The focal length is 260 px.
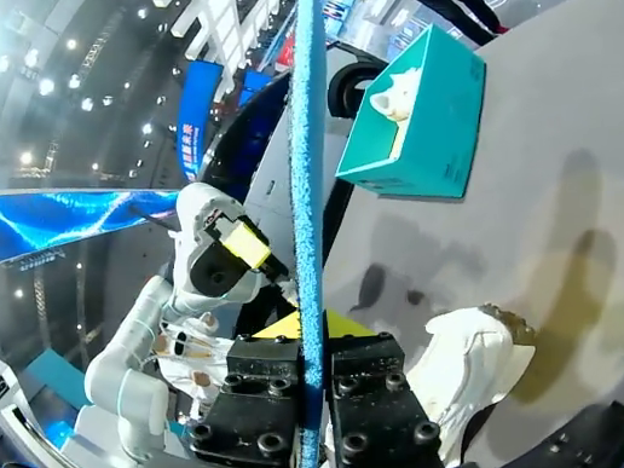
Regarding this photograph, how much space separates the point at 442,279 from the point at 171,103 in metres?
7.026

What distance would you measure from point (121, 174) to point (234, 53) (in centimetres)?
429.7

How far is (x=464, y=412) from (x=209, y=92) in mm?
6878

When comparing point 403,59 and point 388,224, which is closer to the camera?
point 403,59

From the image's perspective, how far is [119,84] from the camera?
3.441 m

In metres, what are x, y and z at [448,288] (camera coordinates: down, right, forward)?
(0.085, 0.204, 0.343)

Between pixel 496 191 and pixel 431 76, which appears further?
pixel 431 76

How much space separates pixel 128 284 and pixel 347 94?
671.7 centimetres

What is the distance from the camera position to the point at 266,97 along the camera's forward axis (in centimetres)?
237.8

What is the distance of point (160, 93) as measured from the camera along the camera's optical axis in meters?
4.716

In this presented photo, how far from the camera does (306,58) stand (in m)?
0.060

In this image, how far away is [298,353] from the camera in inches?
3.13

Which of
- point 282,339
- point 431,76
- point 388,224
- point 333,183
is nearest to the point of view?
point 282,339

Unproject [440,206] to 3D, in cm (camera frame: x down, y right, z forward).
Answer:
(-4.8, 23.4, 42.3)

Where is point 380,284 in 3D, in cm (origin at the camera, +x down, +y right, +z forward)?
(11.4, 15.1, 54.8)

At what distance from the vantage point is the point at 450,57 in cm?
32.2

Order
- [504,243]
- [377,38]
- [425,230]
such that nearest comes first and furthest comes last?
[504,243]
[425,230]
[377,38]

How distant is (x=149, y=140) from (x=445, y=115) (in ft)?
22.302

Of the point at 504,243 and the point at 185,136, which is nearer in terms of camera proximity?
the point at 504,243

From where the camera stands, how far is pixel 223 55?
5374 millimetres

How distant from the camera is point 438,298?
1.170 feet

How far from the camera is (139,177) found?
17.477ft

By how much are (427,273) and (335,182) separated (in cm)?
239.0
